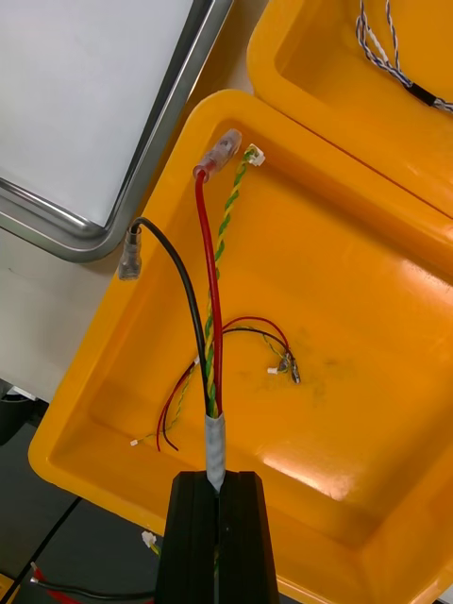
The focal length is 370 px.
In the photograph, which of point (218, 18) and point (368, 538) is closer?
point (218, 18)

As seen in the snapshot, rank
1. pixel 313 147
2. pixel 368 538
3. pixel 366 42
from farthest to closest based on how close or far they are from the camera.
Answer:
pixel 368 538, pixel 366 42, pixel 313 147

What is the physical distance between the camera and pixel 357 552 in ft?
1.180

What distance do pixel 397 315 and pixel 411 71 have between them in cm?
17.7

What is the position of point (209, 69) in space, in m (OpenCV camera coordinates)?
(-0.007, -0.164, 0.261)

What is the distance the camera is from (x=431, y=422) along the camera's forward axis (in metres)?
0.326

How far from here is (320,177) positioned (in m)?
0.230

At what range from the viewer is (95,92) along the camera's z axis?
26.7cm

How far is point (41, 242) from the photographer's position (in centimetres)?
27.2

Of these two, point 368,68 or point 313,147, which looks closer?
point 313,147

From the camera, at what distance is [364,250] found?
28.9 cm

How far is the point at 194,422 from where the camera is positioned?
0.337m

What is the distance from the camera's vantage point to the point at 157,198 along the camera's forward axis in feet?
0.730

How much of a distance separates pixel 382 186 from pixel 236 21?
0.507 feet

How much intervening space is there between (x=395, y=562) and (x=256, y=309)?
0.255 meters

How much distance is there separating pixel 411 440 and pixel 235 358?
17.7 centimetres

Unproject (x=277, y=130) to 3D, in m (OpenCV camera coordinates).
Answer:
(0.034, -0.096, 0.209)

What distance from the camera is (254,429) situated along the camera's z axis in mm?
335

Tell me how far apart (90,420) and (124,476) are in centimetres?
6.1

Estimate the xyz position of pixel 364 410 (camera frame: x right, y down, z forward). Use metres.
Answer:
(0.128, 0.095, 0.325)

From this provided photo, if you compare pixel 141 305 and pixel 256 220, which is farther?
pixel 141 305

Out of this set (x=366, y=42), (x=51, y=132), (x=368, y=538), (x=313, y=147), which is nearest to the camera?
(x=313, y=147)

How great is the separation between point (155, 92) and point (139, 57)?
25mm
